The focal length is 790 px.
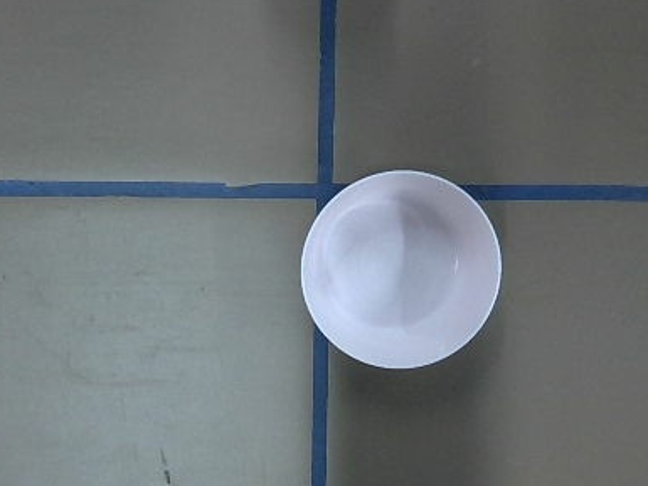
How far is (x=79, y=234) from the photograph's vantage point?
492 mm

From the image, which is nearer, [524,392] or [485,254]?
[485,254]

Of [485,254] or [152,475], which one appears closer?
[485,254]

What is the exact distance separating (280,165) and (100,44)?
0.133m

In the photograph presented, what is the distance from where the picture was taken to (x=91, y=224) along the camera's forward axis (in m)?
0.492

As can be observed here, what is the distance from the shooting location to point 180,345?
0.502 meters

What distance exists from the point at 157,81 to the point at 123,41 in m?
0.031

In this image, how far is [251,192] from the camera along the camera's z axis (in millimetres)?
496

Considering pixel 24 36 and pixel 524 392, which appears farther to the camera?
pixel 524 392

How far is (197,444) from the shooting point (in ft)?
1.672

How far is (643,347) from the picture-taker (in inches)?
20.38

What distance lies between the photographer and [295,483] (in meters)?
0.516

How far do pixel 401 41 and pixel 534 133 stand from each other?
0.331 ft

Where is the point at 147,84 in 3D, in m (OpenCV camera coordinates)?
(-0.109, -0.098, 0.487)

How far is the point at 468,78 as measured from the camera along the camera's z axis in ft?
1.624

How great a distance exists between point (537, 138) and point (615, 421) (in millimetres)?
193

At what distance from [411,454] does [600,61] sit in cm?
27.6

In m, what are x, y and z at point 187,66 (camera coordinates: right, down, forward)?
(-0.084, -0.109, 0.487)

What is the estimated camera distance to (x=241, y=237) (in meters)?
0.497

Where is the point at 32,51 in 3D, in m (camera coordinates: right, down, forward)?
(-0.179, -0.118, 0.481)

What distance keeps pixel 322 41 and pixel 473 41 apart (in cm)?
9.3
